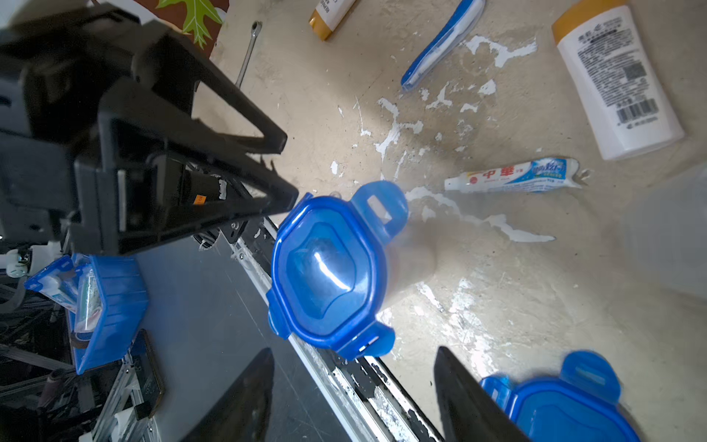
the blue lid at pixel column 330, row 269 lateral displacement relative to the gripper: Left 0.5 inches.
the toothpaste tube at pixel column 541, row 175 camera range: 8.1 inches.
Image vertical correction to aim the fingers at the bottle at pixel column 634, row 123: Up.
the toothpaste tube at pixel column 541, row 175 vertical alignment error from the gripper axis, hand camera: Up 1.0 inches.
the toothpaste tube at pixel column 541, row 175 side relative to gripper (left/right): Right.
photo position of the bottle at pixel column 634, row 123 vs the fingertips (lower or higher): Higher.
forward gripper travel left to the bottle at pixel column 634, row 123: 4.7 inches.
